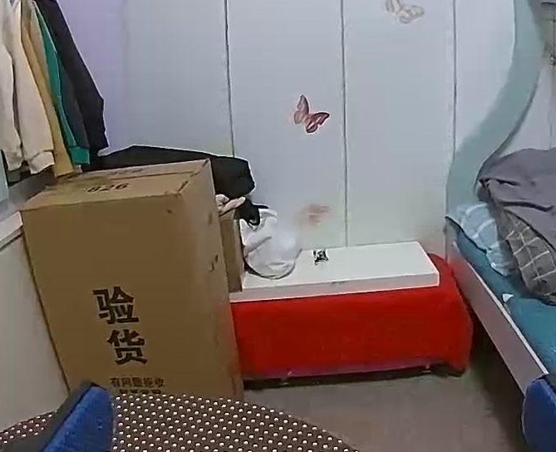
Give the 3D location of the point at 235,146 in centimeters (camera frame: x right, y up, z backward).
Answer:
(-15.1, 28.1, -179.7)

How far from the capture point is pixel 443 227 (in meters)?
1.855

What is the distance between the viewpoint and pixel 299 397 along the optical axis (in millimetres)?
1656

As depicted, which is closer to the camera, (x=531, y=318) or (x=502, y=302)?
(x=531, y=318)

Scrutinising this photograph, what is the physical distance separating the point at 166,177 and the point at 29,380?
0.630 metres

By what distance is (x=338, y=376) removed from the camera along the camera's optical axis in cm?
175.3

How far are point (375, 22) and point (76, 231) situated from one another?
1180 mm

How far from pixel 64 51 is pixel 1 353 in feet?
2.983

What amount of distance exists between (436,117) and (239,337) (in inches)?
40.09

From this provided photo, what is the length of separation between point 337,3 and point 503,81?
0.652 metres

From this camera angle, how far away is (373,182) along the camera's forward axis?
71.59 inches

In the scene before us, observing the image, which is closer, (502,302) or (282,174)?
(502,302)

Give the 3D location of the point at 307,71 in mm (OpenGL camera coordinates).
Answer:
(95, 531, -1707)

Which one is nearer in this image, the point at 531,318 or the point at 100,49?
the point at 531,318

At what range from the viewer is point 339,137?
1774 mm

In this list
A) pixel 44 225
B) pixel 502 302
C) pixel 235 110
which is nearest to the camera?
pixel 44 225

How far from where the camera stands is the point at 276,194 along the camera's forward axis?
184.7 cm

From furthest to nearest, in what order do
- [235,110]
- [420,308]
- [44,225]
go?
[235,110] > [420,308] > [44,225]

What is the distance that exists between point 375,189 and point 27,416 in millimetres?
1358

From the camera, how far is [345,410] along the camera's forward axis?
61.91 inches

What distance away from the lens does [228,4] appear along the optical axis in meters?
1.642

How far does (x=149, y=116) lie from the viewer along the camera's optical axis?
5.800ft

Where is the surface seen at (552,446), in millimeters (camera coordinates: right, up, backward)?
(56, -46, -88)
